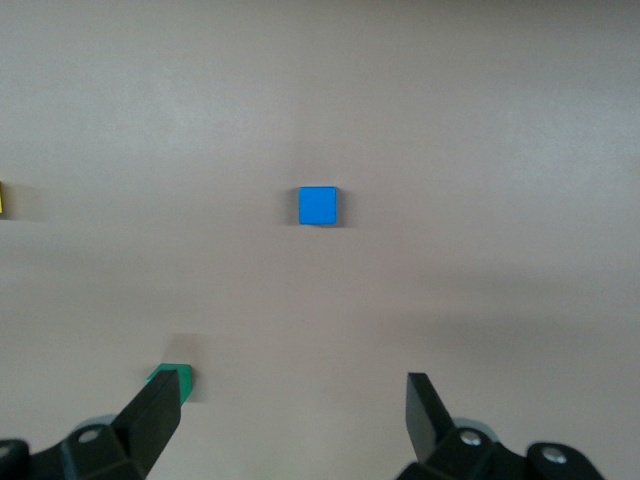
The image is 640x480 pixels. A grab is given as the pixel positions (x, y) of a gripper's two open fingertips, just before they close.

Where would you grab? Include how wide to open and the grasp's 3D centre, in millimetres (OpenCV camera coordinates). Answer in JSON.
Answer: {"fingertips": [[295, 204], [343, 204]], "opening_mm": 68, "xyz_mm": [-5, -52, 546]}

